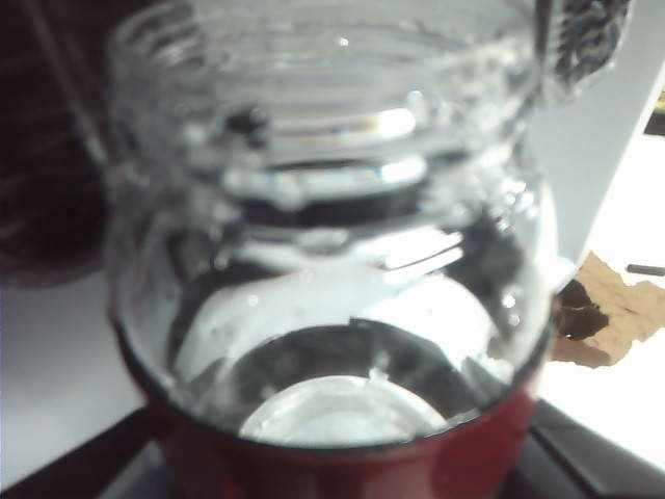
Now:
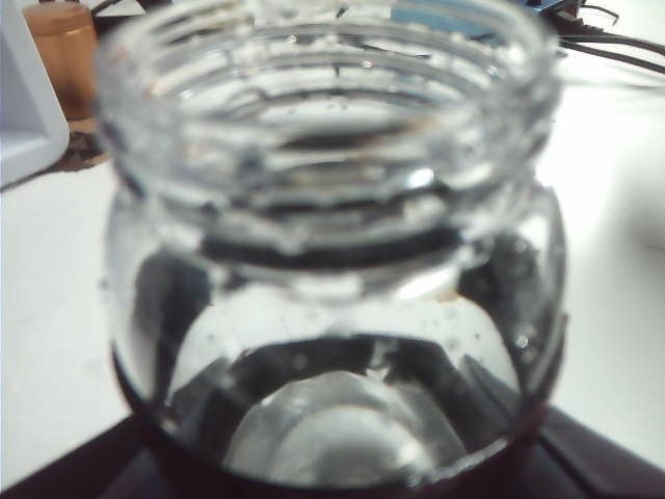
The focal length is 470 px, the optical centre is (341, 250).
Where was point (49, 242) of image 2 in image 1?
out of view
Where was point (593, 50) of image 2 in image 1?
out of view
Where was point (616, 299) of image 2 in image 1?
out of view
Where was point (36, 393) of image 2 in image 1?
out of view
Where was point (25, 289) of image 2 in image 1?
out of view
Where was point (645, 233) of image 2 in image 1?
out of view
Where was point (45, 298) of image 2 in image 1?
out of view
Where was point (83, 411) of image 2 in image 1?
out of view
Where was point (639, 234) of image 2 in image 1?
out of view
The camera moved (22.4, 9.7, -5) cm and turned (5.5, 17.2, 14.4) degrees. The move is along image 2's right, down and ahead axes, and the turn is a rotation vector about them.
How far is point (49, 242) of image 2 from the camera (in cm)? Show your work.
In image 1: out of view, so can't triangulate
Estimated depth ≈ 22.4 cm
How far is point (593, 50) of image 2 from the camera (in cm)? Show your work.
In image 1: out of view, so can't triangulate
Estimated depth ≈ 38.7 cm
